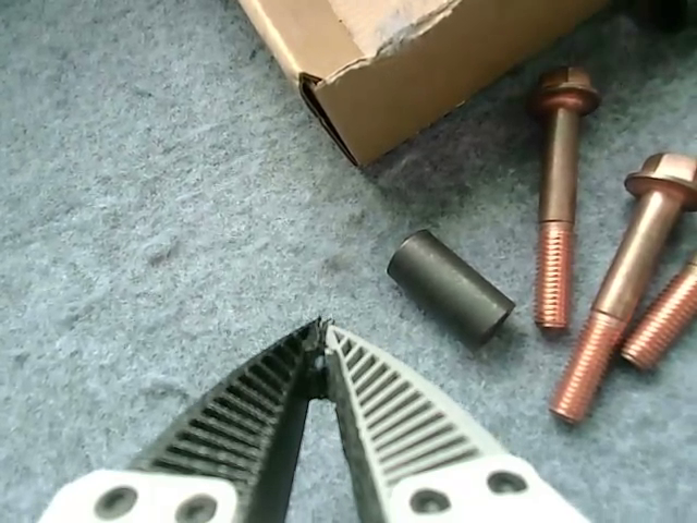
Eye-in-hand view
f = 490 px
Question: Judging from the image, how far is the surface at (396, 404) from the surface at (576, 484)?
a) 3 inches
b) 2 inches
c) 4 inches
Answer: a)

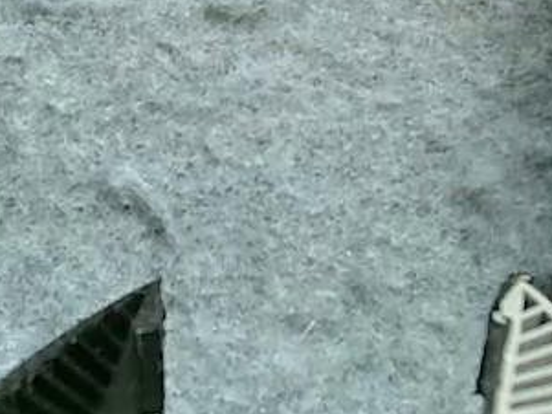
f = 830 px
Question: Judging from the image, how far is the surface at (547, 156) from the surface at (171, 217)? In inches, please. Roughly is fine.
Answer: 3 inches

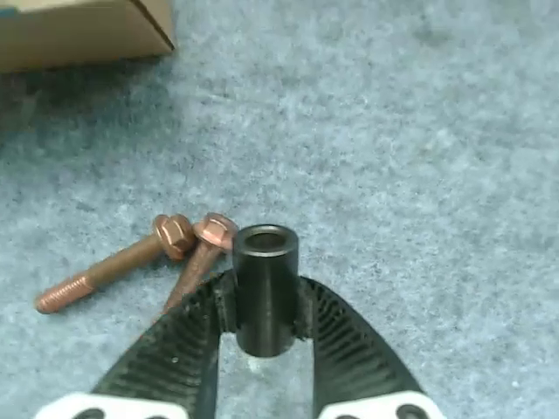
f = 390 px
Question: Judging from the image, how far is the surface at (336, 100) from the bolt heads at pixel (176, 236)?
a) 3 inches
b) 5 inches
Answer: a)

